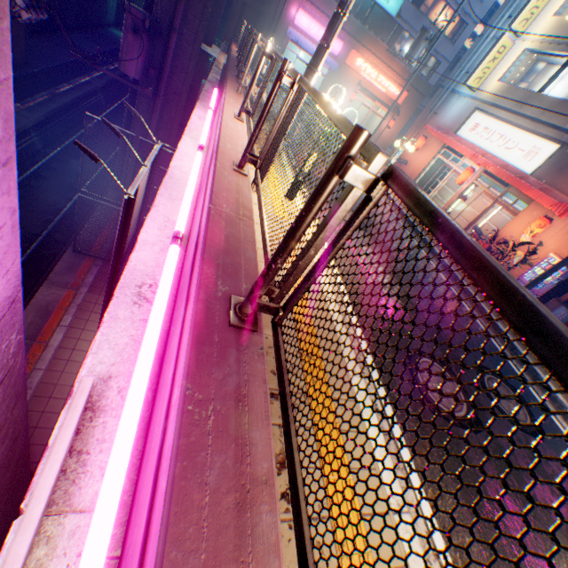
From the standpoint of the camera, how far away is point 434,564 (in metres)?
2.67

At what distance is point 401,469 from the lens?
324 centimetres

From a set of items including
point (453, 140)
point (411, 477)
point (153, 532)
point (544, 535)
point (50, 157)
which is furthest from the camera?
point (453, 140)

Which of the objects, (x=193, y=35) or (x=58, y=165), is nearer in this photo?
(x=193, y=35)

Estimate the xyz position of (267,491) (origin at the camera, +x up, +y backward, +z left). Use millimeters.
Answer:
(-930, -1274, 74)

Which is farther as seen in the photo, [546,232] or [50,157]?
[50,157]

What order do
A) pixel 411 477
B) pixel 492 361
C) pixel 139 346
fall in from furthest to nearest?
1. pixel 492 361
2. pixel 411 477
3. pixel 139 346

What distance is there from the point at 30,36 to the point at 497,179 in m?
32.6

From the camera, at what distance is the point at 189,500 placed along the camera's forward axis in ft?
3.66

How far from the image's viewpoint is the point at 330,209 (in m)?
1.63

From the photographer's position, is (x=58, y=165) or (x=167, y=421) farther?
(x=58, y=165)

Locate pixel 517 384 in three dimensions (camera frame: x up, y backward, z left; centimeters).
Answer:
(-229, -646, -532)

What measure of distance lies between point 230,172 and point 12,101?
2.21 meters

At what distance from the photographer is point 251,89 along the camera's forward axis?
5.20 meters

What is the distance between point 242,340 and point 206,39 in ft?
84.3

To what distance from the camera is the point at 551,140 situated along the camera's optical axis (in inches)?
500

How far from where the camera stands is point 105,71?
28.7 ft

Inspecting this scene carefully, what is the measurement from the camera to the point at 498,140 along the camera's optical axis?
48.8 ft

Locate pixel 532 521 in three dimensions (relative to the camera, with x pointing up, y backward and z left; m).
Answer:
(-3.10, -3.71, -3.24)

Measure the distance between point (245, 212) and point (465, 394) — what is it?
498 cm

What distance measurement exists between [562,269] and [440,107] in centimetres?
1414

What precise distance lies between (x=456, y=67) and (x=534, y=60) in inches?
181

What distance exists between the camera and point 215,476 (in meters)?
1.21
